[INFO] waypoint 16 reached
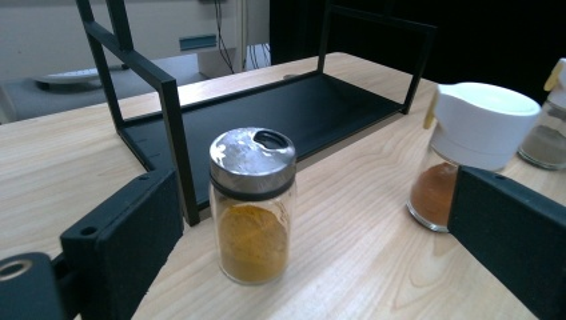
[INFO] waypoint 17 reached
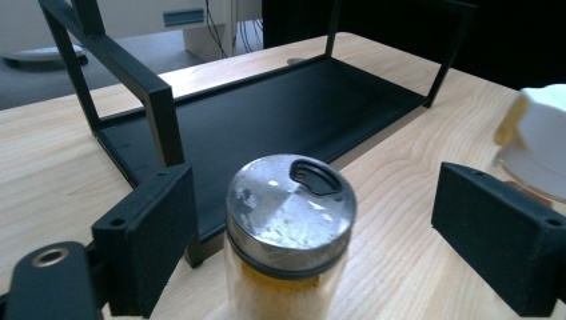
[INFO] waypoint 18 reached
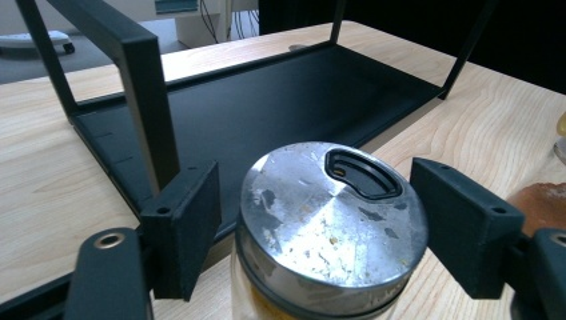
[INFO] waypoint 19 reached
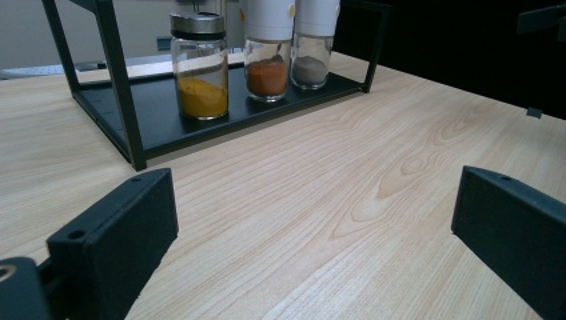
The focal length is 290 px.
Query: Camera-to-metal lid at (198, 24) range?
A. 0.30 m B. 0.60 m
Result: A
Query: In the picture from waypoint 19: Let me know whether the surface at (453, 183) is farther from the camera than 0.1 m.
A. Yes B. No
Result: A
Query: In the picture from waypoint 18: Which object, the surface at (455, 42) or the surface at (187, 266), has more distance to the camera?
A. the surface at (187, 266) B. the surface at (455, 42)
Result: B
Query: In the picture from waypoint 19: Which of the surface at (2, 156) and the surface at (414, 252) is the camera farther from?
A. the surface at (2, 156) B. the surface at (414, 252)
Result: A
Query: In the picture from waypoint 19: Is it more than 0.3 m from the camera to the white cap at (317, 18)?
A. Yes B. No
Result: A
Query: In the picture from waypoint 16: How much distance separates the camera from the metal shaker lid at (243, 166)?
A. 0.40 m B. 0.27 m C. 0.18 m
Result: C
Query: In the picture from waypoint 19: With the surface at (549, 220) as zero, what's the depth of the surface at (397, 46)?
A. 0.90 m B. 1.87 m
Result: A
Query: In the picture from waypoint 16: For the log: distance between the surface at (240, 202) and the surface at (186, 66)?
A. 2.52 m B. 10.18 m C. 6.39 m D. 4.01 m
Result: A
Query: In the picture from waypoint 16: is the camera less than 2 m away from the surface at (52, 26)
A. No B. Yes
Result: B
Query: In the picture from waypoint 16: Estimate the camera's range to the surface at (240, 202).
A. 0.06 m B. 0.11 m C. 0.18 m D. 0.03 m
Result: C
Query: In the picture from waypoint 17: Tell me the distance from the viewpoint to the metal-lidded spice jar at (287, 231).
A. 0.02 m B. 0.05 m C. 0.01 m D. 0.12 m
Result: D
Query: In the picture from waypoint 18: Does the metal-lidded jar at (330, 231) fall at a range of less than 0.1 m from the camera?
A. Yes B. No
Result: A
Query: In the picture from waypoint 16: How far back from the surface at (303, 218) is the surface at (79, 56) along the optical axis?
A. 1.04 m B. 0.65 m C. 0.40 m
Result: A
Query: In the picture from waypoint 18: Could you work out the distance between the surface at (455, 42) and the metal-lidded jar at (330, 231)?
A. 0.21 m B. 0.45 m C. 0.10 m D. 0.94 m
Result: D
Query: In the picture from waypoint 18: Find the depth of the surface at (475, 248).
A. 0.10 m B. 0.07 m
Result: B
